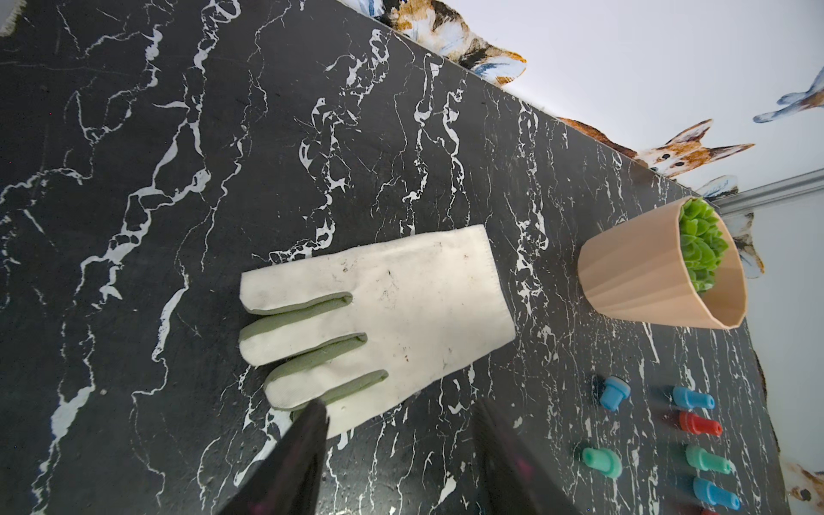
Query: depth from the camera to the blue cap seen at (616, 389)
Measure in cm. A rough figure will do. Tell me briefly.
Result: I'd say 36 cm.
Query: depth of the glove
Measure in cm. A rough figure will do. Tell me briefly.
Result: I'd say 26 cm.
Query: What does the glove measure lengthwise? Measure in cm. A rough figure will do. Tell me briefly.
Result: That's around 25 cm.
